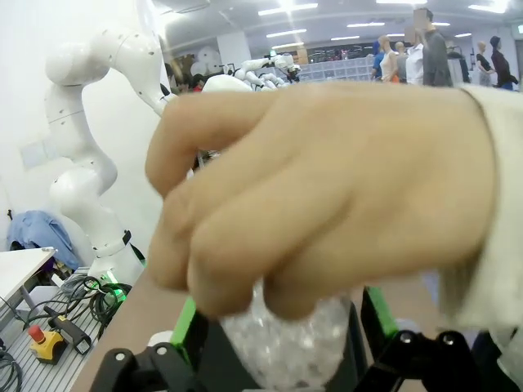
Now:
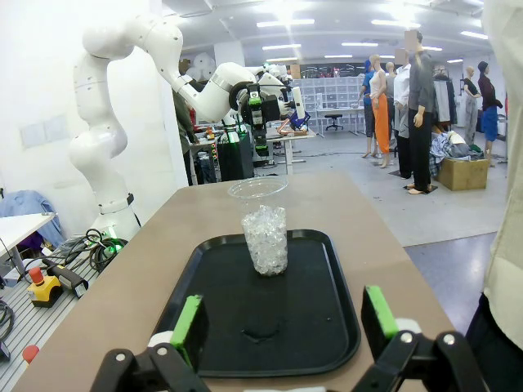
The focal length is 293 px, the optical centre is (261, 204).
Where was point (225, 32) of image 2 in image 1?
[227, 23]
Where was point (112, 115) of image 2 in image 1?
[94, 148]
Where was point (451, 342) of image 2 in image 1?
on the gripper
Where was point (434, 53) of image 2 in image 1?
[442, 28]
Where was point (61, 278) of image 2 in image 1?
[63, 333]
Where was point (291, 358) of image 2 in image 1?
out of view
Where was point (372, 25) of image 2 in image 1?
[376, 5]
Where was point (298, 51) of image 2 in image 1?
[304, 35]
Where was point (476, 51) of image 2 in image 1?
[485, 24]
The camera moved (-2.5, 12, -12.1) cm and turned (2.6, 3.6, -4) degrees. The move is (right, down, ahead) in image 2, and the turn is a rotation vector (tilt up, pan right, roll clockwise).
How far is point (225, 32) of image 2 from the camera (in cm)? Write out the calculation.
Match in image 1: (227, 23)
Lens distortion: too large to triangulate
Depth ≈ 462.3 cm
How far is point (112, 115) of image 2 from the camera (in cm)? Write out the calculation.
Match in image 1: (94, 148)
Lens distortion: too large to triangulate
Depth ≈ 80.5 cm
